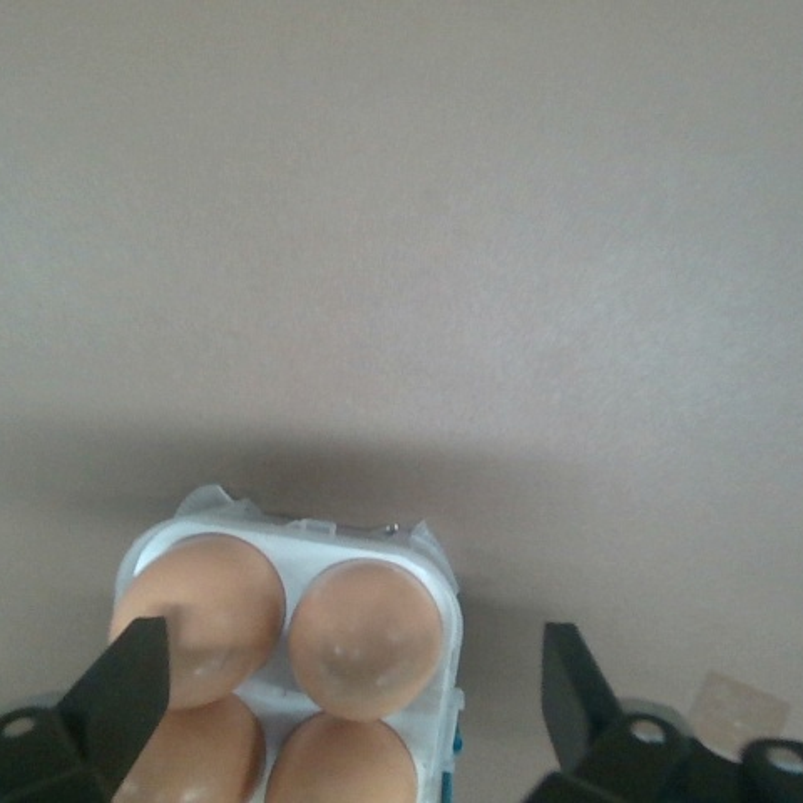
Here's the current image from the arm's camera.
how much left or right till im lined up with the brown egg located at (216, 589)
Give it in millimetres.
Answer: 40 mm left
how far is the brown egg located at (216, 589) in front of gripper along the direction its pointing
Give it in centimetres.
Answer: 1.2 cm
